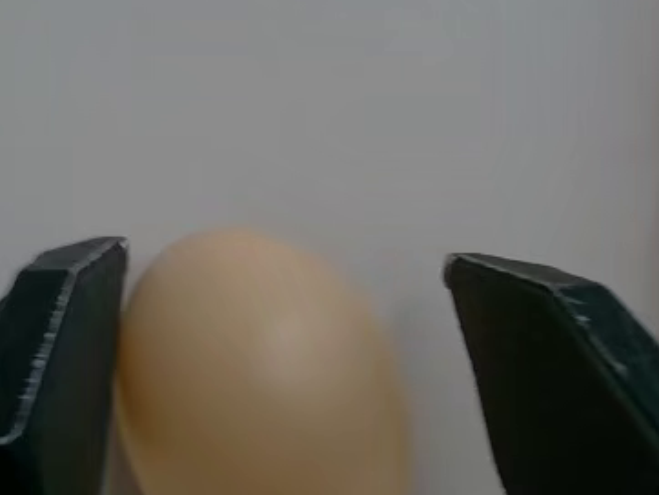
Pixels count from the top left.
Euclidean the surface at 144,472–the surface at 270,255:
0.033 meters
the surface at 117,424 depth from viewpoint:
0.099 meters
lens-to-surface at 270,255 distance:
0.096 meters
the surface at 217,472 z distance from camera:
0.086 meters
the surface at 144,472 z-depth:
0.091 meters
